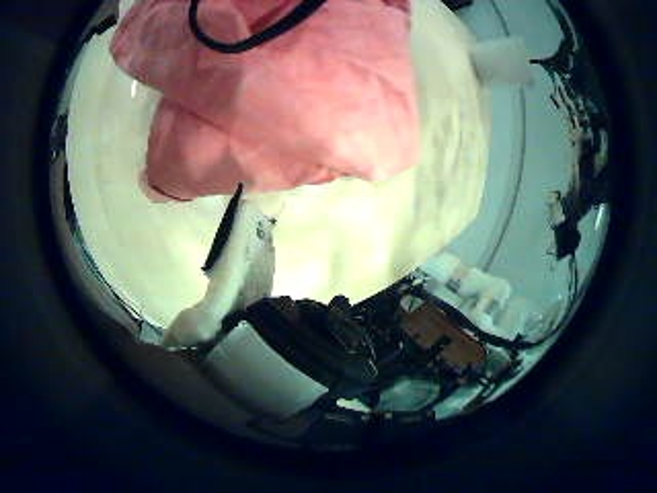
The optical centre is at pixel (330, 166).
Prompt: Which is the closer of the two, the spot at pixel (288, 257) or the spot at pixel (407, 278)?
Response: spot at pixel (288, 257)

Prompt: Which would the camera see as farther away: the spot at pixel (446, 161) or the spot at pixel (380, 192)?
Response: spot at pixel (446, 161)

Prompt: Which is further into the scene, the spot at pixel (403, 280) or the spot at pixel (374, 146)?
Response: spot at pixel (403, 280)

